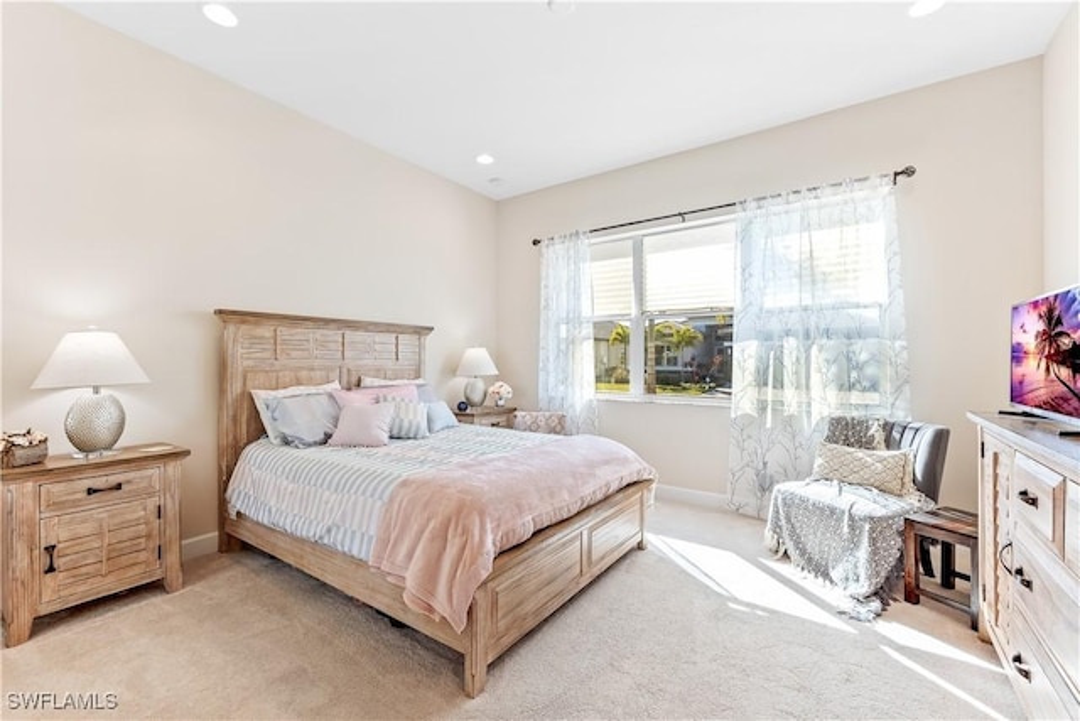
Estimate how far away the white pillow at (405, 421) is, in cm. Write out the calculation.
Endpoints: (381, 403), (425, 403)
True size ~ 30.5 cm
Size in the image = 425 - 381 = 44 px
Focal length ~ 450 px
Depth = focal length * true size / size in the image = 450 * 30.5 / 44 = 311.9 cm
